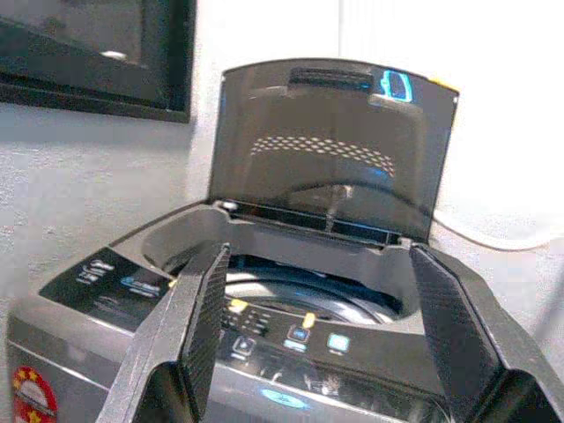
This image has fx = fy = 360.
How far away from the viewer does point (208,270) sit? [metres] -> It's roughly 0.092 metres from the lens.
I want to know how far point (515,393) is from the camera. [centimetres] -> Close to 6.6 centimetres.
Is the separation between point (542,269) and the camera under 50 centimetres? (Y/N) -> N
